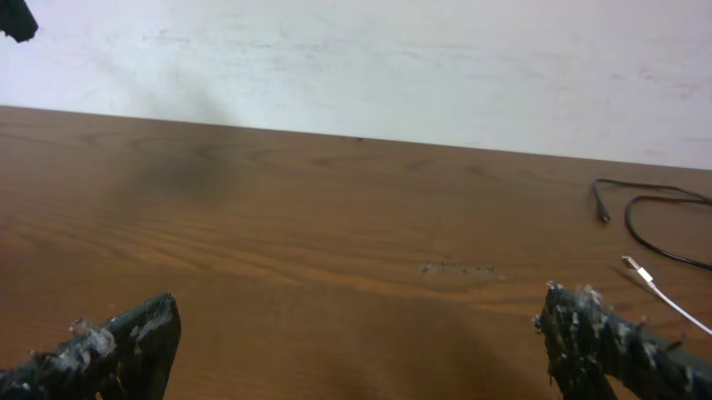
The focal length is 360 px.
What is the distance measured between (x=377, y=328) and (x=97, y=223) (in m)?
0.33

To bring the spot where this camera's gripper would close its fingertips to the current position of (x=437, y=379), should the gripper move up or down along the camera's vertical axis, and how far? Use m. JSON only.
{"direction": "down", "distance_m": 0.095}

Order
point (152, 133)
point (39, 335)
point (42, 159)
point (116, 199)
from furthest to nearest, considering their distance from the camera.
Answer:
point (152, 133) → point (42, 159) → point (116, 199) → point (39, 335)

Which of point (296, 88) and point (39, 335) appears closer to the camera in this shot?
point (39, 335)

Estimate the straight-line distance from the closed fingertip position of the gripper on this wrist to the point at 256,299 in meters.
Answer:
0.24

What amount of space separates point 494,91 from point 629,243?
0.919ft

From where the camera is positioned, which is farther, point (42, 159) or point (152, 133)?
point (152, 133)

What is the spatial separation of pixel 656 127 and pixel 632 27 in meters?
0.16

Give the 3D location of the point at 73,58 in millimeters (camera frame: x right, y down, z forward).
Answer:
(-489, -246, 627)

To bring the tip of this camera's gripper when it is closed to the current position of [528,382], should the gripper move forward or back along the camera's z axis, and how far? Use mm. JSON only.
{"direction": "forward", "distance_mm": 162}

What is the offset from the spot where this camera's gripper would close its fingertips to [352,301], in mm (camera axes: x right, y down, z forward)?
(0, 55, 220)

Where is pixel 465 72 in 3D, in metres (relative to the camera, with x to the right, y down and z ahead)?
(0.171, -0.190, 0.545)

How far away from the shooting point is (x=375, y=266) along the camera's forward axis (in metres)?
0.35

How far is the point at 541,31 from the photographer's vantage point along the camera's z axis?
502 millimetres

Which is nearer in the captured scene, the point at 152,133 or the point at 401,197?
the point at 401,197

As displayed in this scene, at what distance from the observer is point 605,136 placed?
56.2cm

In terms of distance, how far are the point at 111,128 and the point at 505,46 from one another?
0.65 meters

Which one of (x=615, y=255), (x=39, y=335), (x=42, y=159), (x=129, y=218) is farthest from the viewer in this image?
(x=42, y=159)

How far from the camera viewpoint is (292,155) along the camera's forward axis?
556mm

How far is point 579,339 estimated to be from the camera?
0.08 m

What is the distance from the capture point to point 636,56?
1.641 ft

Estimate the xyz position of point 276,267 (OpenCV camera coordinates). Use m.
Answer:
(-0.073, 0.067, 0.348)

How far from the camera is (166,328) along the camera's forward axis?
3.45 inches

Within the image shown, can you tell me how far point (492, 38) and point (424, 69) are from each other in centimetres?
10.3

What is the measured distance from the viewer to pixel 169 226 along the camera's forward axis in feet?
1.30

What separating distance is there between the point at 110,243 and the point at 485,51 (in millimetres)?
539

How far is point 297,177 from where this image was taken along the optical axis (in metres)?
0.50
